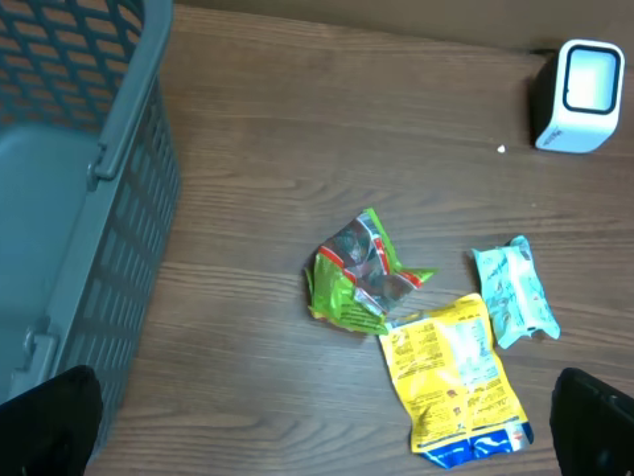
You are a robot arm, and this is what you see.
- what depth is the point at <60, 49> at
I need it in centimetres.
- 37.7 cm
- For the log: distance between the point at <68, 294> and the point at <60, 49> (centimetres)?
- 26.2 cm
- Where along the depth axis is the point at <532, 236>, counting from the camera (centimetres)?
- 55.9 cm
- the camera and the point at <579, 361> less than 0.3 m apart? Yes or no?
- no
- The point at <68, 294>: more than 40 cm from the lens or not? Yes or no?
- no
